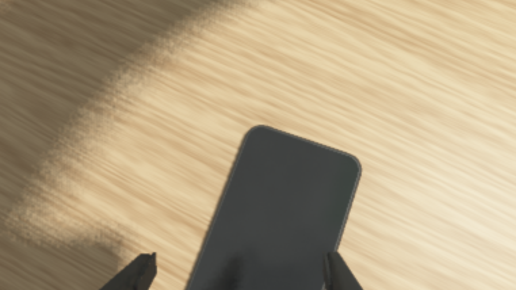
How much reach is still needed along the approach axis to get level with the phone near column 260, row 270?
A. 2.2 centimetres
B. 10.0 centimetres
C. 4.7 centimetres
B.

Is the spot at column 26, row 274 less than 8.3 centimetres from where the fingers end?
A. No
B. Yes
A.

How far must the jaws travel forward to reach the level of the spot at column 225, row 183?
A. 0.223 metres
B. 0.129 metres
B.

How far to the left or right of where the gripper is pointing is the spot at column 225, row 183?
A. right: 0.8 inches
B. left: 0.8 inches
B.

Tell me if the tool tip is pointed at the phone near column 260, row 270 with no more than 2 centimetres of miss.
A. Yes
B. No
B.

